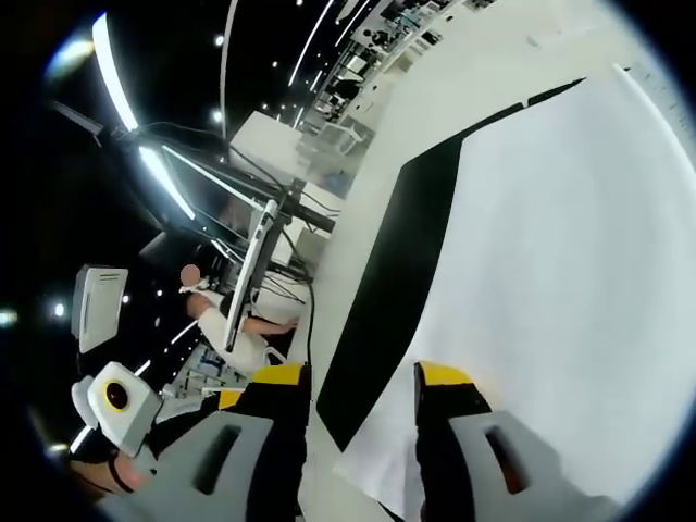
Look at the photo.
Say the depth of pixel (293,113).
Maybe 385.3 cm.

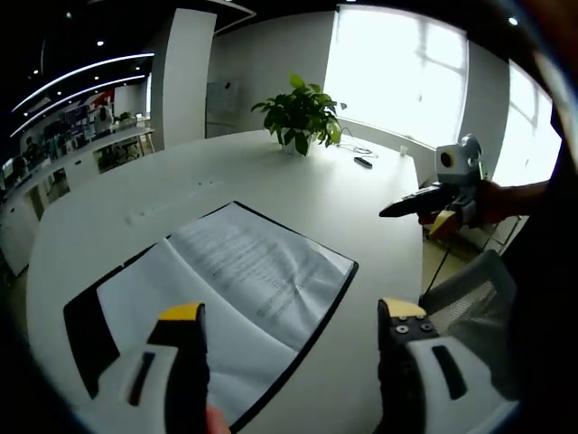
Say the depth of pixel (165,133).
Maybe 203.4 cm.

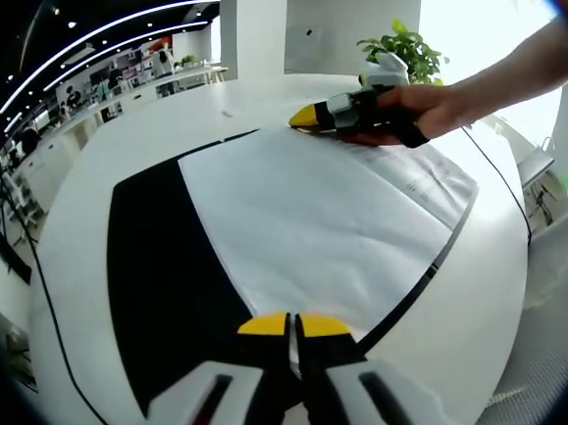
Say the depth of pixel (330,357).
Maybe 6.5 cm.

